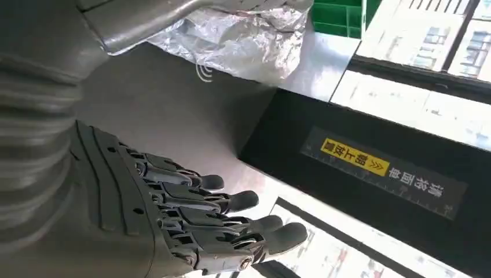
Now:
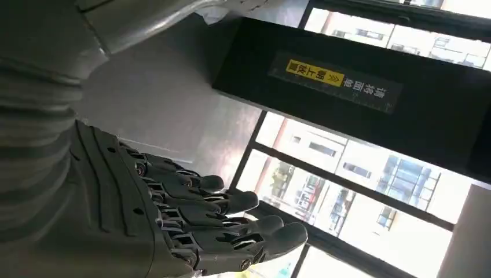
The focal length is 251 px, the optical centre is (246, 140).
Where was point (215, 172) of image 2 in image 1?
hidden
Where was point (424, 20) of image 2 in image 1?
[461, 88]
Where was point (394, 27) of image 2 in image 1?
[429, 93]
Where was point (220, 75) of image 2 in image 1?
[248, 145]
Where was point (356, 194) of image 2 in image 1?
[385, 267]
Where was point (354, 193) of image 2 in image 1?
[383, 266]
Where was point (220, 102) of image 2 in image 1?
[244, 170]
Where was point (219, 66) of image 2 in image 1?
[247, 135]
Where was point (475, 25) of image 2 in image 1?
out of view
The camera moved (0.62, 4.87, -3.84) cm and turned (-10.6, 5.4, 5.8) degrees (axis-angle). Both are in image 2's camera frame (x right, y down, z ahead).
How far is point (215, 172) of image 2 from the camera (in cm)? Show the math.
Match in image 1: hidden, so can't triangulate
Depth ≈ 65.6 cm
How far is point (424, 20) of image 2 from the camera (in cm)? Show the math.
Match in image 1: (461, 88)
Lens distortion: small
Without the rotation = (461, 88) rotated by (10.6, -5.4, -5.8) degrees = (426, 22)
Shift in x = 426 - 424 = 2 px, too small to triangulate
Depth ≈ 216.7 cm
